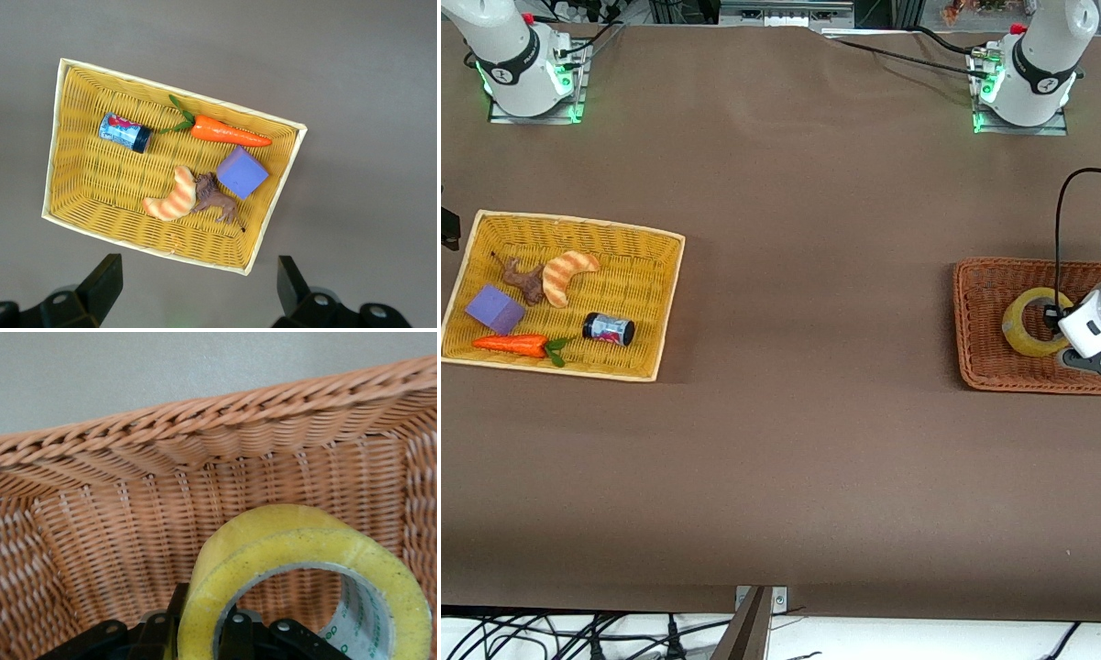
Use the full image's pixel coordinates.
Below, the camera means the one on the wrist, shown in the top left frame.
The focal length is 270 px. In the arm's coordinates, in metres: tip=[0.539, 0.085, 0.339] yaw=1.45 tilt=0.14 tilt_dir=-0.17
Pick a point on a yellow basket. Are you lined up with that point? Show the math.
Yellow basket: pixel (57, 143)
Spot straight below the gripper: (213, 151)
Error right in the picture ≈ -0.253 m
Error up in the picture ≈ 0.028 m
Picture right, in the arm's axes = (cos(yaw), sin(yaw)) = (cos(1.45), sin(1.45)) = (0.121, 0.993)
Picture up, in the arm's axes = (-sin(yaw), cos(yaw)) = (-0.993, 0.121)
Move = error right × picture right + error up × picture up = -0.253 × (0.121, 0.993) + 0.028 × (-0.993, 0.121) = (-0.058, -0.248) m
New position = tip + move = (0.539, 0.085) + (-0.058, -0.248) = (0.481, -0.163) m
Length of the move = √((-0.058)² + (-0.248)²) = 0.255 m
Lined up (within 0.02 m)? 0.255 ≥ 0.02, so no
